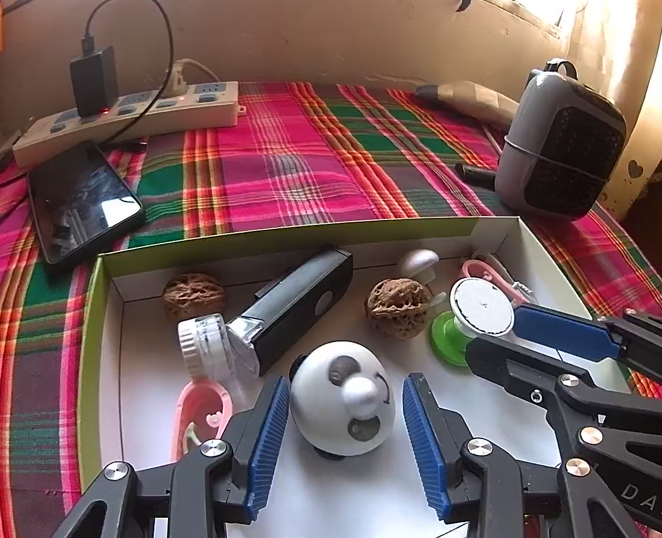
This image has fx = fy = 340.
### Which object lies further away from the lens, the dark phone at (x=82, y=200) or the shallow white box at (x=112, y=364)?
the dark phone

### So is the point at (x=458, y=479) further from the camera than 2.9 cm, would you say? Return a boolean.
true

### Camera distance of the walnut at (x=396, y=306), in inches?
5.8 in

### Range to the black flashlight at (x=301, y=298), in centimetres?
13.8 cm

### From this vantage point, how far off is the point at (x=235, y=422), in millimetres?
88 mm

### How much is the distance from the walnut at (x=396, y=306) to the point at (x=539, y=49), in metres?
0.658 m

